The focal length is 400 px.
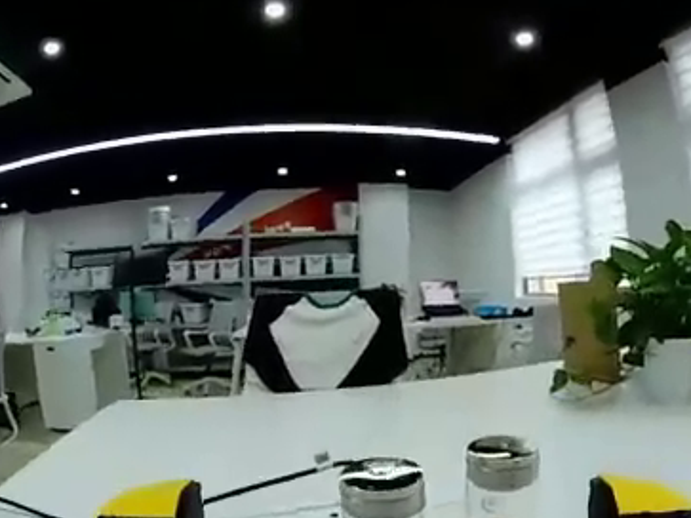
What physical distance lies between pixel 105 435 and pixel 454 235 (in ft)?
17.54

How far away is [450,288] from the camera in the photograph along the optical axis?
10.776 ft

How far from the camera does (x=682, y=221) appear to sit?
1872 millimetres

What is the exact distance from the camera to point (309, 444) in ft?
1.93

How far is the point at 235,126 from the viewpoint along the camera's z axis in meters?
3.58

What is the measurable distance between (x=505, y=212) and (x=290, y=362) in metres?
3.78

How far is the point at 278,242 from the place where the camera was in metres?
5.14

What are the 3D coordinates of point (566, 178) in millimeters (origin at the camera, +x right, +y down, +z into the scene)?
(1923, -774, 3138)

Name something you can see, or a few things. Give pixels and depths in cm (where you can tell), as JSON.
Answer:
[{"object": "potted plant", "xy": [669, 303], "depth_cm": 57.9}, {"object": "black cable", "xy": [269, 482]}]

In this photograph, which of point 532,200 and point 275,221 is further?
point 275,221

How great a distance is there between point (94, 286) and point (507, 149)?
210.76 inches

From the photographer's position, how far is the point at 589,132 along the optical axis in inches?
109.66

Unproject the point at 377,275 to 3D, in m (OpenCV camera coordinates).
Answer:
(0.415, 0.207, 5.155)

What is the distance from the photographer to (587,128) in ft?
9.20

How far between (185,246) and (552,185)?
4.37 m

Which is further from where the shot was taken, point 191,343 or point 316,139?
point 316,139

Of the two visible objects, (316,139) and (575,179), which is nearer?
(575,179)

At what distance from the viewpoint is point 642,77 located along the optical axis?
2102mm
